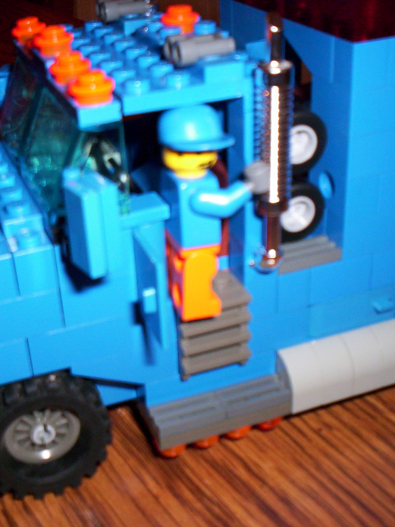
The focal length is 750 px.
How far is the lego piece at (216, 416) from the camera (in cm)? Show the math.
Opposite edges: (150, 430), (290, 392)
Physical size ≈ 3.3 cm
Apparent size = √((290 - 150)² + (430 - 392)²) = 145 px
Depth = focal length · physical size / apparent size = 750 · 3.3 / 145 = 17.1 cm
